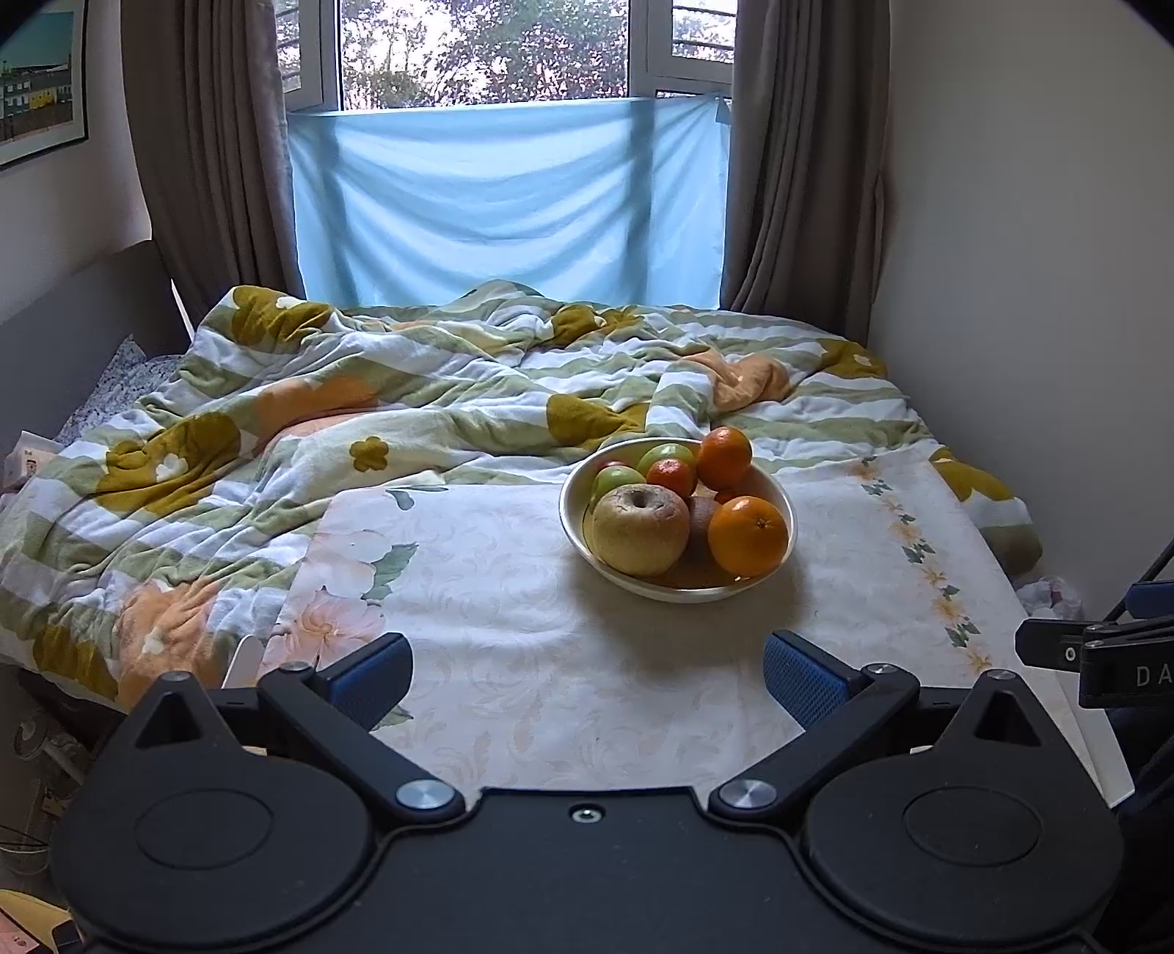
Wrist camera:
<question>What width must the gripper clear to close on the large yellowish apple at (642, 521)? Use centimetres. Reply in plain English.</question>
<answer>I'd put it at 6.7 cm.</answer>
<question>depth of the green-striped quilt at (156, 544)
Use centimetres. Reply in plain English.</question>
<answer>About 67.9 cm from the camera.</answer>
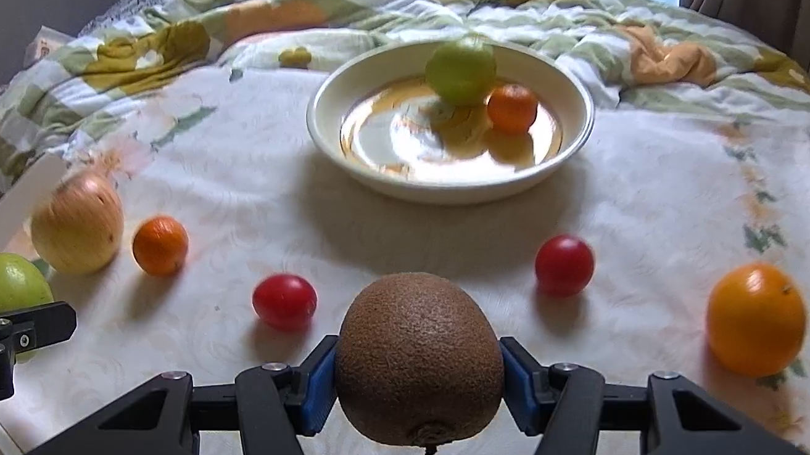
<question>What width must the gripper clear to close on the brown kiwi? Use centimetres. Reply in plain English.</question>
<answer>I'd put it at 4.3 cm.</answer>
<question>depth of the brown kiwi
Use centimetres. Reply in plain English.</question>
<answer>About 10.5 cm from the camera.</answer>
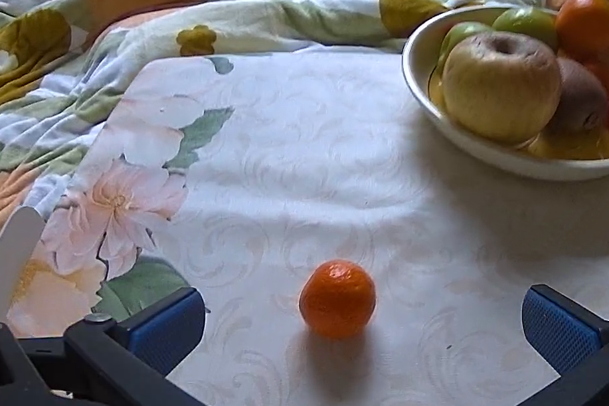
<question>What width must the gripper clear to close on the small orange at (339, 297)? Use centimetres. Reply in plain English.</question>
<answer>I'd put it at 3.2 cm.</answer>
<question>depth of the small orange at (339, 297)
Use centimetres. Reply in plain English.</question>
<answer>About 21.3 cm from the camera.</answer>
